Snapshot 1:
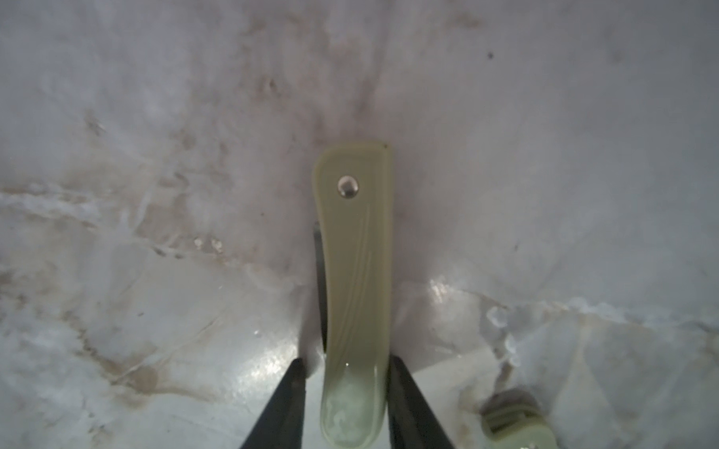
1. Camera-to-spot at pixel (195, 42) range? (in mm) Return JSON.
{"answer_mm": 69}
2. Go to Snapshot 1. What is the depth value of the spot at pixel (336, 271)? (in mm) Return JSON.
{"answer_mm": 78}
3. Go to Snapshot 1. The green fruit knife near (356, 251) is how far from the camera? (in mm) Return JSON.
{"answer_mm": 77}
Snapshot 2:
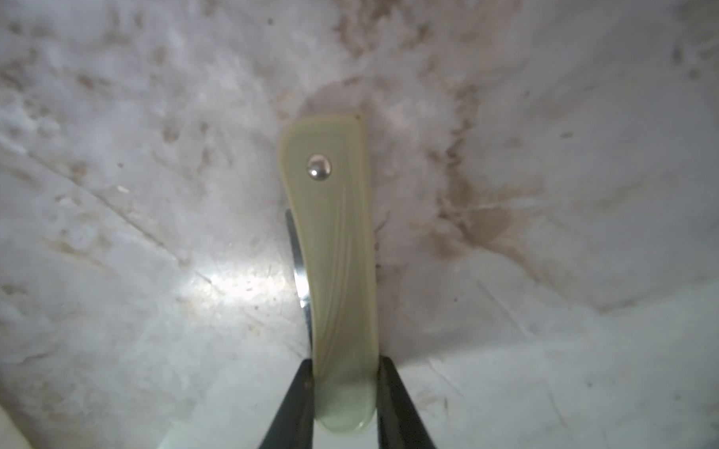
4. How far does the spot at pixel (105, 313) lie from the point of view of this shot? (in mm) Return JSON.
{"answer_mm": 90}
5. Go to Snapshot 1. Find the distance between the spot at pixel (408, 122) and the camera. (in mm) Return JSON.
{"answer_mm": 75}
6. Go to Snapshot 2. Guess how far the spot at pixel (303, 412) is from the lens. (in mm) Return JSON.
{"answer_mm": 70}
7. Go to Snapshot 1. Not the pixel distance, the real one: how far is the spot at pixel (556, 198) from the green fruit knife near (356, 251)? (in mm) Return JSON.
{"answer_mm": 61}
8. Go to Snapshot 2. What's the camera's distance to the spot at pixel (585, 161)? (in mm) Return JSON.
{"answer_mm": 72}
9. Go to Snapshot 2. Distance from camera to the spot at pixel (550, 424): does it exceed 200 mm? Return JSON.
{"answer": false}
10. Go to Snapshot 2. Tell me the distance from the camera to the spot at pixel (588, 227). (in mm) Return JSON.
{"answer_mm": 79}
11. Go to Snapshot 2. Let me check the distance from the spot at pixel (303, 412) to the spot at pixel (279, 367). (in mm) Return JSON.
{"answer_mm": 34}
